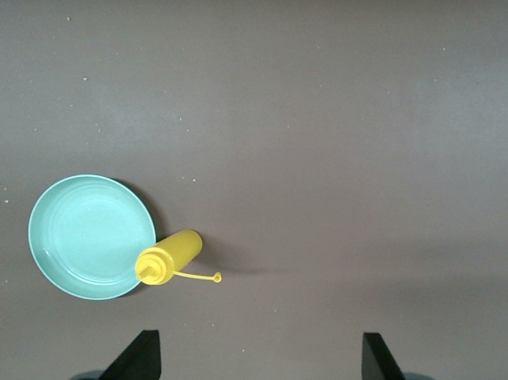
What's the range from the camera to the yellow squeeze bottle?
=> Roughly 40.3 cm.
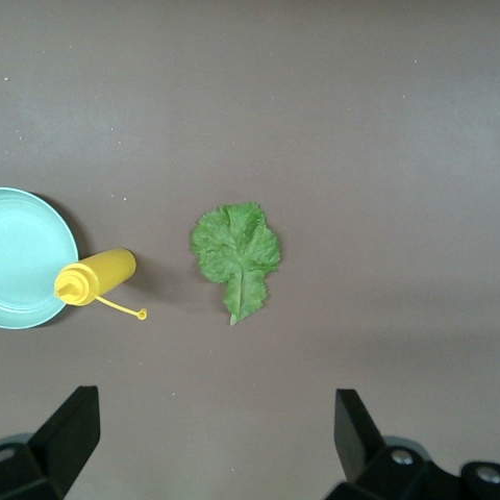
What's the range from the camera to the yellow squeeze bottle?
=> Roughly 43.3 cm.
